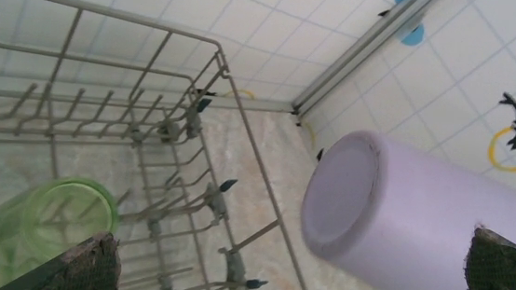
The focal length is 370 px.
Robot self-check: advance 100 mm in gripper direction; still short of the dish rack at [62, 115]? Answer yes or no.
yes

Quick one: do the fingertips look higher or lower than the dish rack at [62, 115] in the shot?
lower

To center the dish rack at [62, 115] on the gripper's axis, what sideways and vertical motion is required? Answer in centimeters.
27.3 cm left; 11.5 cm down

